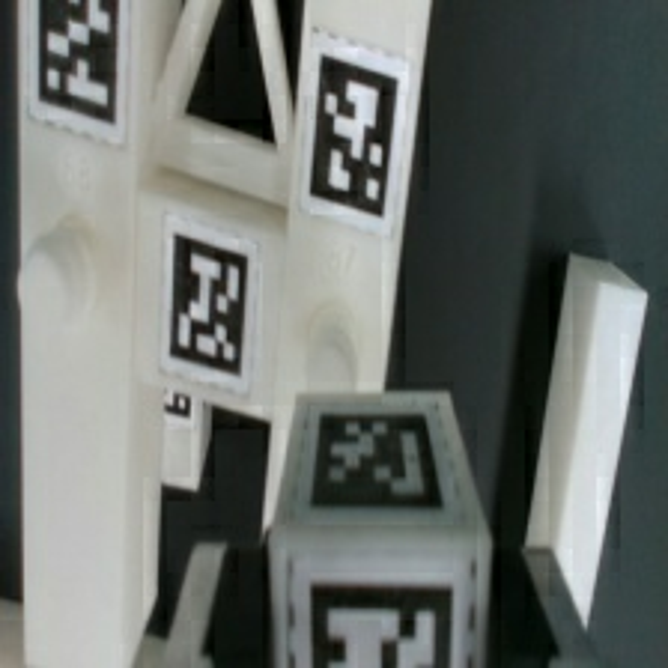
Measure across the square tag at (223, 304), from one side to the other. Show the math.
Actual span ≈ 2.5 cm
Opposite edges: (166, 303), (255, 305)
Span in the image = √((255 − 166)² + (305 − 303)²) = 89 px
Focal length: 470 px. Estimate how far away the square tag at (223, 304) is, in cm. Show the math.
Distance = focal length × actual span / span in the image = 470 × 2.5 / 89 = 13.2 cm
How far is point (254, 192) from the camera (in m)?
0.133
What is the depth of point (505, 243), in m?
0.225
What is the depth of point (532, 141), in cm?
21.7
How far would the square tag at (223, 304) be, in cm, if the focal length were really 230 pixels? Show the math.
Distance = focal length × actual span / span in the image = 230 × 2.5 / 89 = 6.5 cm
